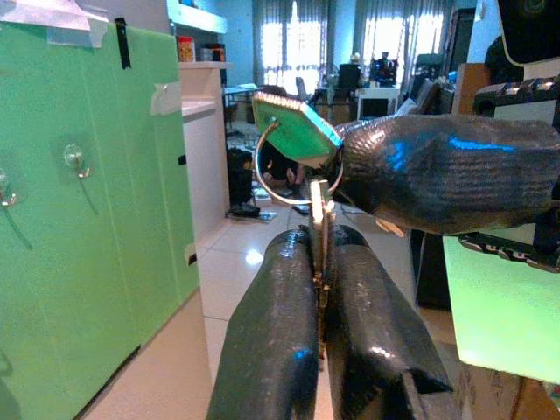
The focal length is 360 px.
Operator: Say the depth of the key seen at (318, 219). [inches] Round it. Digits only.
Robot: 3
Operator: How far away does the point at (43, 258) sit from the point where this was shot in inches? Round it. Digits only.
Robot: 13
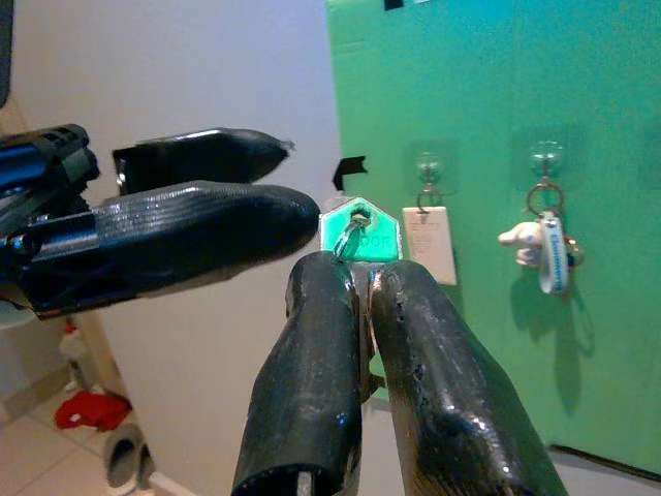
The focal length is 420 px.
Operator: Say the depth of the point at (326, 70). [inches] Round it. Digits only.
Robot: 15
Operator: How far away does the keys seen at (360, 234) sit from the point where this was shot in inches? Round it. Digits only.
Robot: 4
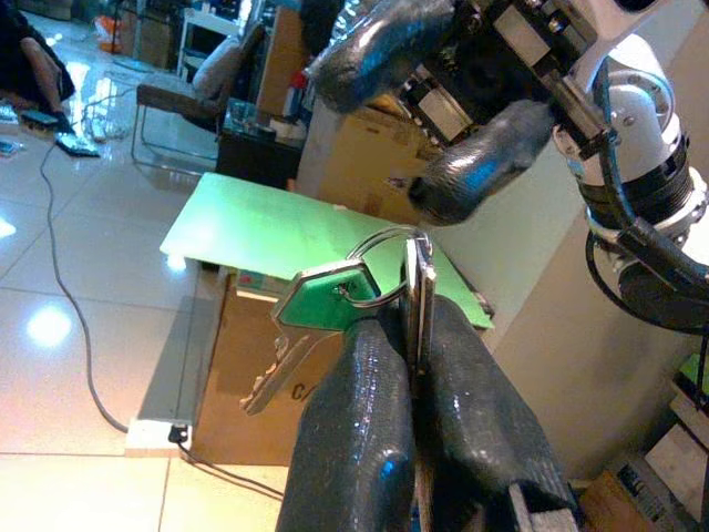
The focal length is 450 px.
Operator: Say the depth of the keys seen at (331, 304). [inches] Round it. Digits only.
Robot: 4
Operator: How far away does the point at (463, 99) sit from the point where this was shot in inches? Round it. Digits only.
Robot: 6
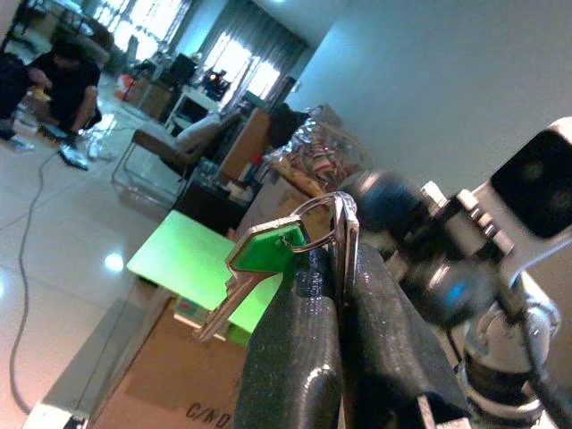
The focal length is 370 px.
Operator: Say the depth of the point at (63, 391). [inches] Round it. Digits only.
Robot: 37
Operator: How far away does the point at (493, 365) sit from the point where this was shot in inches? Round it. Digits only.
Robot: 12
